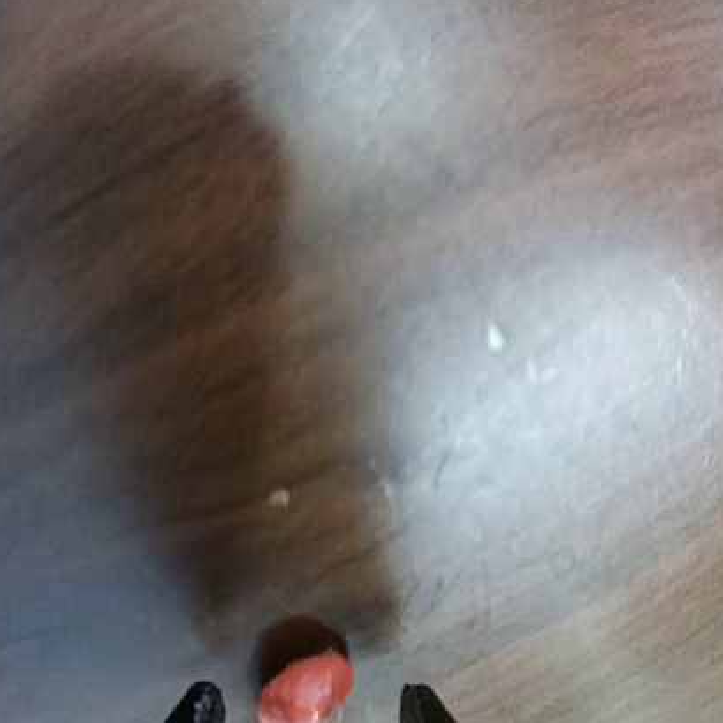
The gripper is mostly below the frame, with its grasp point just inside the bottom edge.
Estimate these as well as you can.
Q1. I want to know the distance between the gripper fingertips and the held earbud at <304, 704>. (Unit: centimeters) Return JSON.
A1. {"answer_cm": 0.5}

